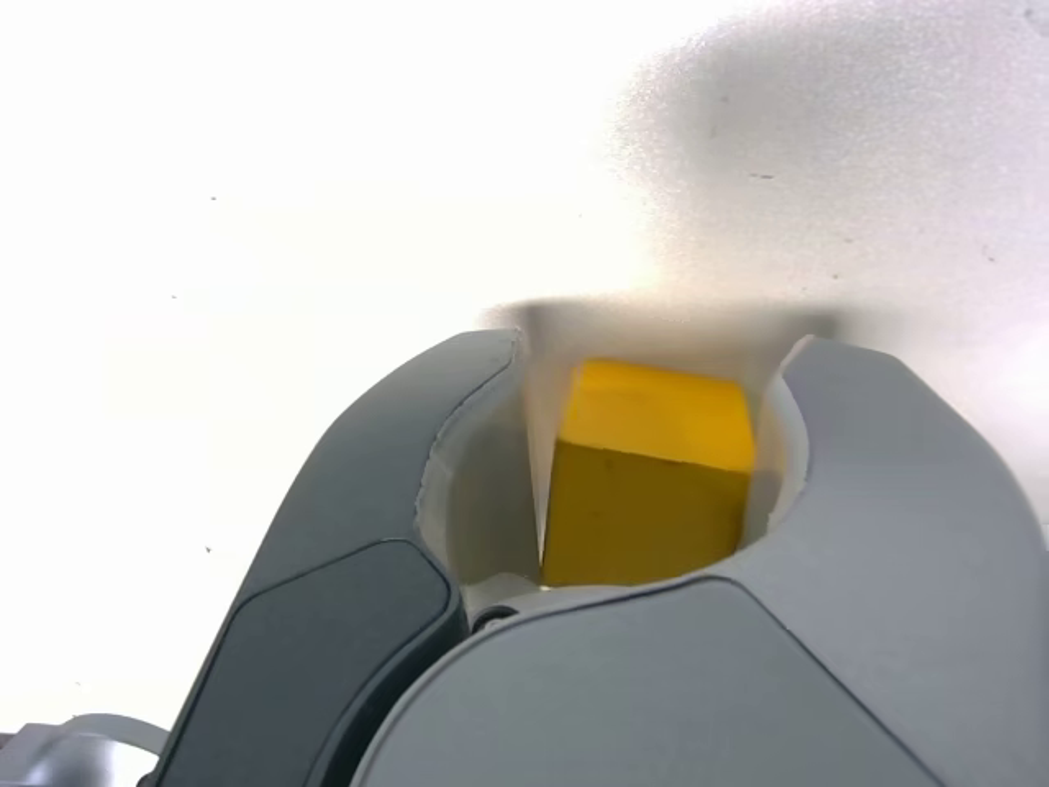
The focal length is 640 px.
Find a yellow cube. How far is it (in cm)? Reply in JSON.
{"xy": [653, 454], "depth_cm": 12.2}
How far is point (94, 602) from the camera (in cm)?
25.6
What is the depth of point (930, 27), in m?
0.117
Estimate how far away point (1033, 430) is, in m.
0.148
